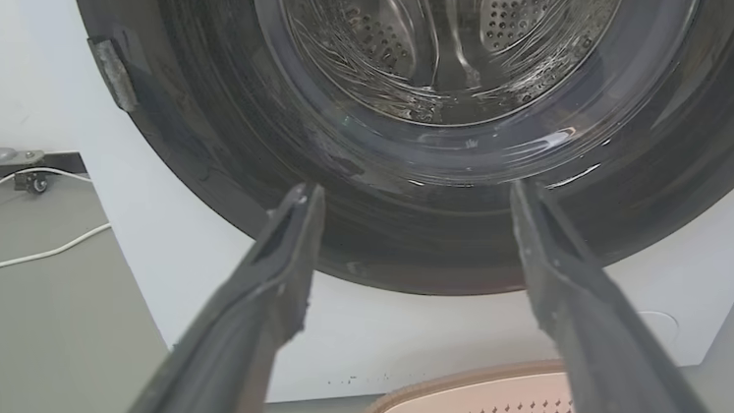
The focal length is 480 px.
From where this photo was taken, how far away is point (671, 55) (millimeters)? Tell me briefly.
332 mm.
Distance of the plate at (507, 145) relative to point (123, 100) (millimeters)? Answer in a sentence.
I can't see the plate here.
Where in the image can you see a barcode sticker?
I don't see a barcode sticker.
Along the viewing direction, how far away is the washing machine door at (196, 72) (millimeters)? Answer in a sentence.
The depth is 334 mm.
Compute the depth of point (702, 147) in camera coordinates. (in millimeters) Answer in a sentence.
The camera is 337 mm from point (702, 147).
